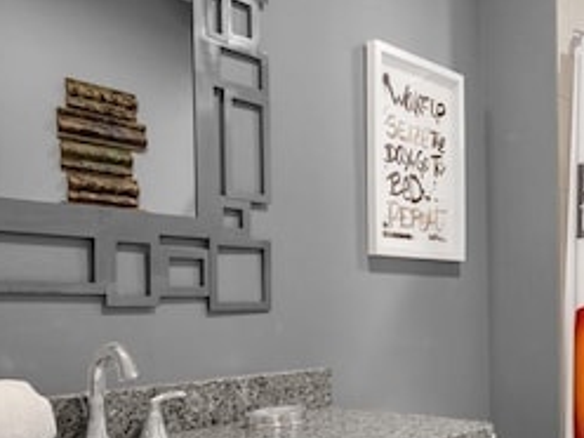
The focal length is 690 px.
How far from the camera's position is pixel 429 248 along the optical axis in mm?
2058

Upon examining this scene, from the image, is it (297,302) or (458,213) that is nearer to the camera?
(297,302)

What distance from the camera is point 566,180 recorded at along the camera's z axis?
7.03ft

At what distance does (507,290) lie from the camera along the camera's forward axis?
223cm

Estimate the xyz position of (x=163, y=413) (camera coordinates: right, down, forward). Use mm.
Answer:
(-248, 399, 1483)

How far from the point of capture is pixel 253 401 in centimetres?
161

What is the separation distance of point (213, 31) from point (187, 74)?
0.43 feet

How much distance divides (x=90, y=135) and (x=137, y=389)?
1.64 ft

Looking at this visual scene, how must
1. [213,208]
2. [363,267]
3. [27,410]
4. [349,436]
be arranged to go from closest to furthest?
[27,410], [349,436], [213,208], [363,267]

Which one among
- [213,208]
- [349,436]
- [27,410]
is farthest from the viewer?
[213,208]

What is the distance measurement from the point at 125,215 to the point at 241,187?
29cm

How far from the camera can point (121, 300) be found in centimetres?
149

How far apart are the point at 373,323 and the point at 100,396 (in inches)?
31.7

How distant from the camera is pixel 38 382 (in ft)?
4.56

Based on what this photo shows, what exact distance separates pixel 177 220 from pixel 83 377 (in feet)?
1.20

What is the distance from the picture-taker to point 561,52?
2.14 metres

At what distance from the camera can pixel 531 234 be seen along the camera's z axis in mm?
2182

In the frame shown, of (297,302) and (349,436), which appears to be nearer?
(349,436)

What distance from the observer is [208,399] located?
1540 mm

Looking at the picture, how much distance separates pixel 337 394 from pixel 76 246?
740 millimetres

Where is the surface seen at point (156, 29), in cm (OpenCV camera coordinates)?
(-25, -38, 163)

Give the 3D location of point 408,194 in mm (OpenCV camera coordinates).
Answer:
(342, -70, 2026)

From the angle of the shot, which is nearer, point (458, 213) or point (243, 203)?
point (243, 203)
